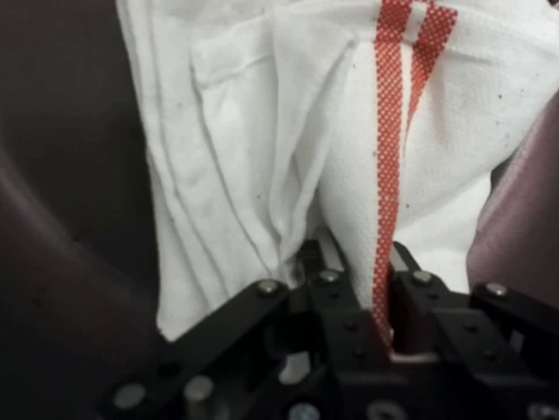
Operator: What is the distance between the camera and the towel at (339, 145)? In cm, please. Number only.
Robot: 13.6
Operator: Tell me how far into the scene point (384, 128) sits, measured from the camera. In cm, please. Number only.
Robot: 13.7
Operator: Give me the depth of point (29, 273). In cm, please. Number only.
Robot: 15.0
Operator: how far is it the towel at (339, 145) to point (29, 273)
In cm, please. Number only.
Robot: 11.7
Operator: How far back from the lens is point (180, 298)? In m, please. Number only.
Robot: 0.160
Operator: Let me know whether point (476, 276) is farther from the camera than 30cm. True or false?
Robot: false
